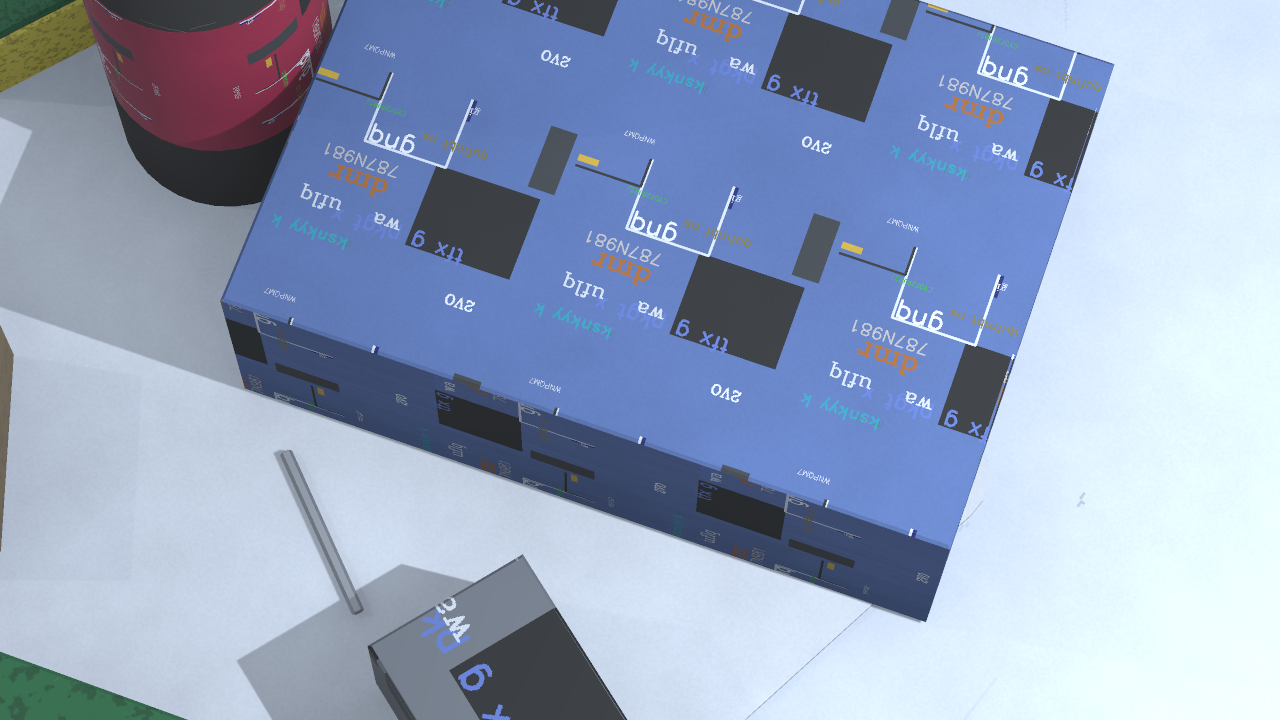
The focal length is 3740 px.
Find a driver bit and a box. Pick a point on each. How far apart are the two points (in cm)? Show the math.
Driver bit: at (322, 532), depth ≈ 96.9 cm
Box: at (676, 258), depth ≈ 92.3 cm
Offset across the image ≈ 11.5 cm
Depth offset = 96.9 − 92.3 = 4.6 cm
Total distance = √(offset across the image² + depth offset²) = √(11.5² + 4.6²) = 12.4 cm
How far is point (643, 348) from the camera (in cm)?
91.5
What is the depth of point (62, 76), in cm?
101.3
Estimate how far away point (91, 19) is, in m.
0.921
